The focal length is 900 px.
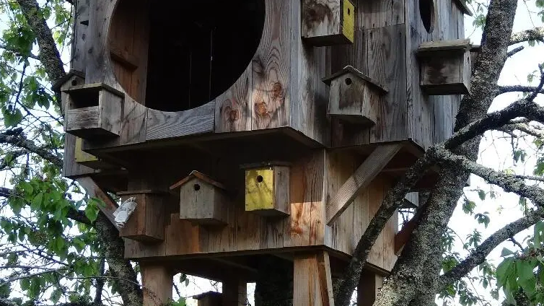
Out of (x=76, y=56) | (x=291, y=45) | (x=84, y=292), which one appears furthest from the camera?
(x=84, y=292)

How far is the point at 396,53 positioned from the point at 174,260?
1659 millimetres

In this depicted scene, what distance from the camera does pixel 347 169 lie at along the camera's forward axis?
4855mm

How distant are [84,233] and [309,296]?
196cm

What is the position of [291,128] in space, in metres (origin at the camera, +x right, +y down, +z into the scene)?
(0.09, -0.12, 4.25)

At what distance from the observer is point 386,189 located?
5.46m

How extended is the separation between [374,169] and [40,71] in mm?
3776

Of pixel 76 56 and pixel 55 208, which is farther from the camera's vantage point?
pixel 76 56

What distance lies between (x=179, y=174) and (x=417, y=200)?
1895 mm

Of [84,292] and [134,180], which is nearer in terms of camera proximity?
[134,180]

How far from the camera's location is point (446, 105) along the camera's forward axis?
534 cm

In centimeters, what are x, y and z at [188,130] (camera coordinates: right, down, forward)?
(-41, -11, 441)

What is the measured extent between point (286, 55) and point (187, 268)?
5.39 ft

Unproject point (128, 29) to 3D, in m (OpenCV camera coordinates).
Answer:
(-0.80, -0.68, 5.01)

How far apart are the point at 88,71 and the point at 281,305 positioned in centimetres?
177

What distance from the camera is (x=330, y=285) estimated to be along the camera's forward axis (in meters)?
4.49

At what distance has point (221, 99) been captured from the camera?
4.40 m

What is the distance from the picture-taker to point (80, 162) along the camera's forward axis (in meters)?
5.11

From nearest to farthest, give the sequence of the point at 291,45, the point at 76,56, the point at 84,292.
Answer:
the point at 291,45 < the point at 76,56 < the point at 84,292

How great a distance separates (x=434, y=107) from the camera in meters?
5.05

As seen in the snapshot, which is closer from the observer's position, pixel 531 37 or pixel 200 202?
pixel 200 202

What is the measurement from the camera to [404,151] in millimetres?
4824

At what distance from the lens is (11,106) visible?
5.59m
